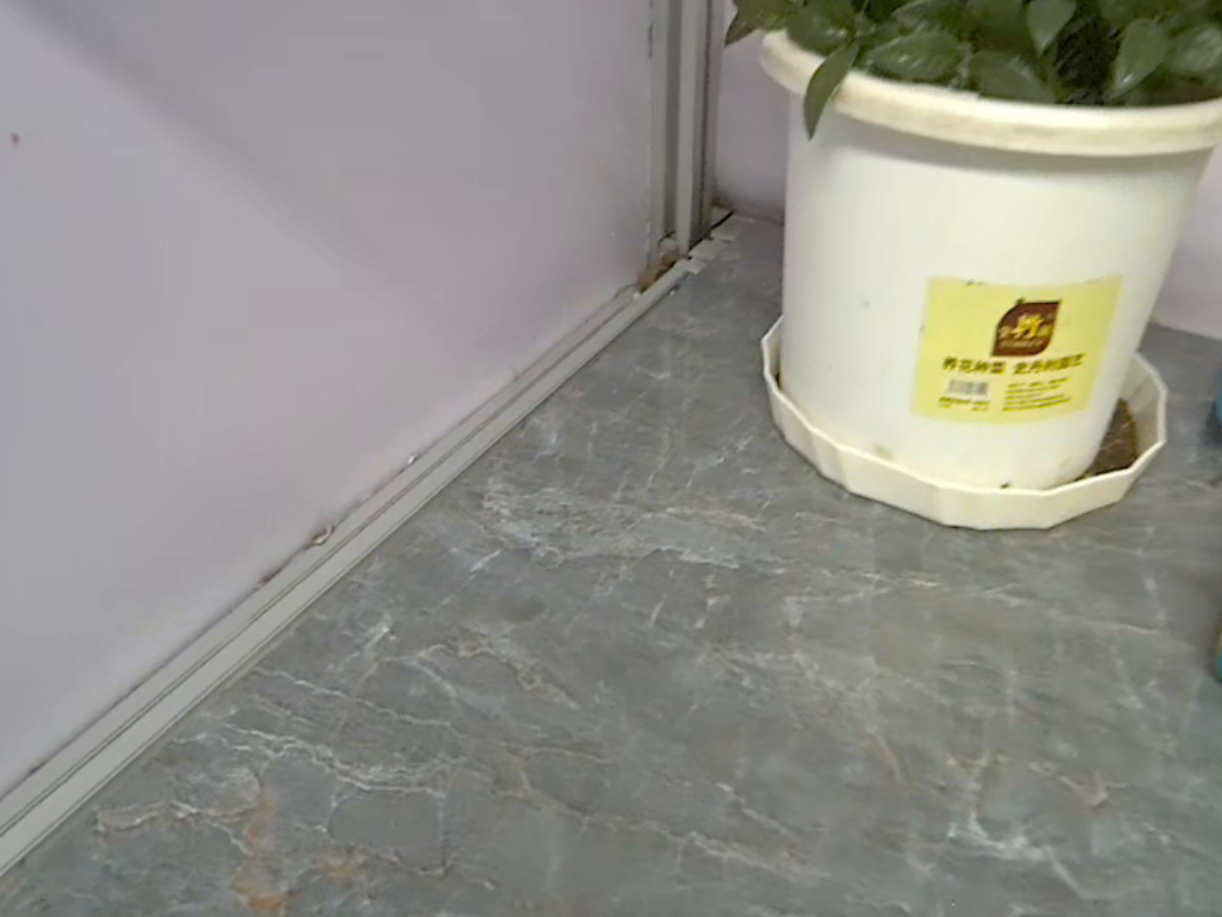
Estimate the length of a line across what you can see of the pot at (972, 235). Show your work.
Actual size ≈ 14.2 cm
Edges: (966, 526), (1012, 101)
Size in pixels = √((1012 - 966)² + (526 - 101)²) = 427 px
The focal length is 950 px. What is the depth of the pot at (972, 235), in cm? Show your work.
Distance = focal length × actual size / size in pixels = 950 × 14.2 / 427 = 31.6 cm
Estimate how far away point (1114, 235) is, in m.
0.294
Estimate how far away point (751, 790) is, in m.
0.260
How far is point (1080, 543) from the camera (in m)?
0.349
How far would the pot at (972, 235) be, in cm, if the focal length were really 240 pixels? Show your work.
Distance = focal length × actual size / size in pixels = 240 × 14.2 / 427 = 8.0 cm
